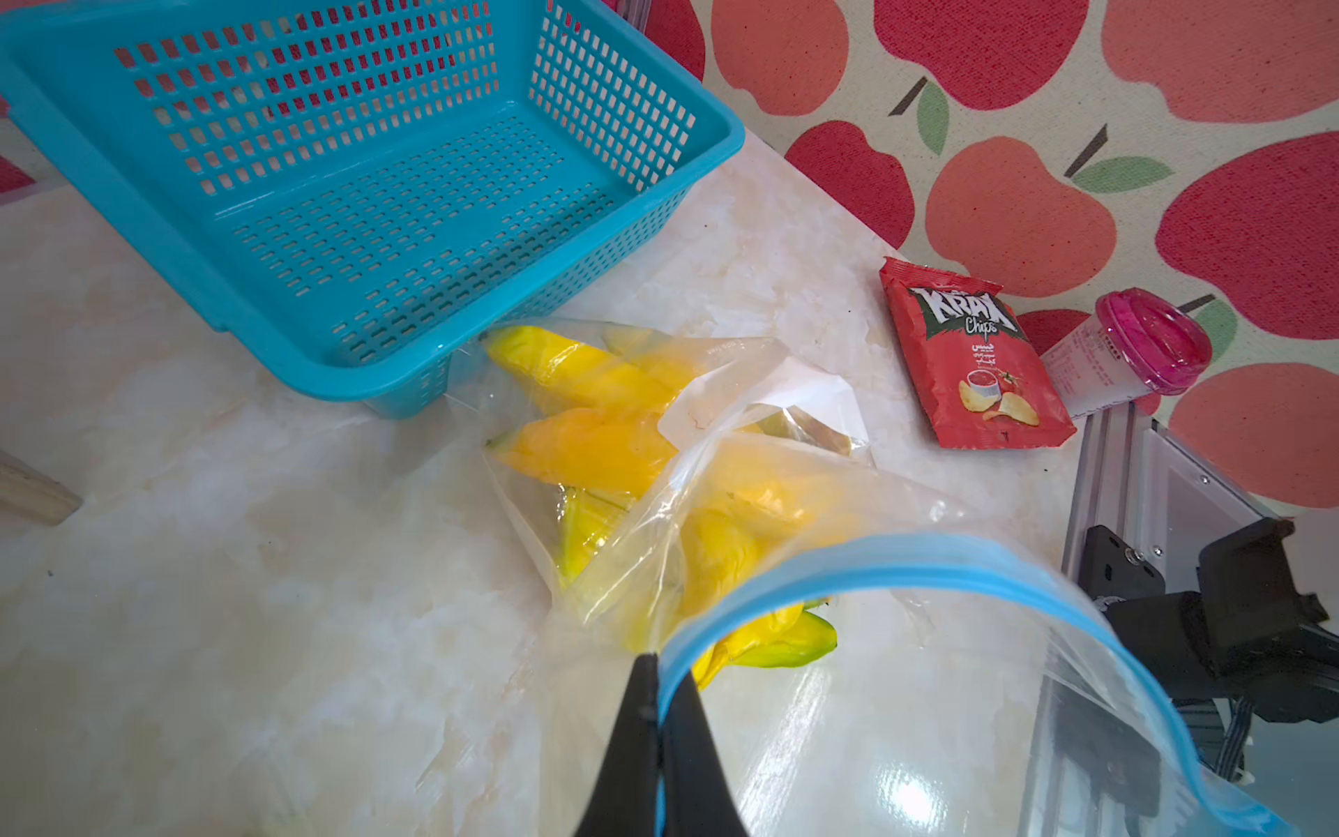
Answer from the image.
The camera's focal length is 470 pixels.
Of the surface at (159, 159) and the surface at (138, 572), the surface at (138, 572) is lower.
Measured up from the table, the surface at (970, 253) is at 1.6 centimetres.
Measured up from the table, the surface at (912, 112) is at 8.8 centimetres.
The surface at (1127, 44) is 21.3 centimetres above the table.
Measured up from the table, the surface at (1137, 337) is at 10.4 centimetres.
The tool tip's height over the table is 19.3 centimetres.
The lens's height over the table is 29.6 centimetres.
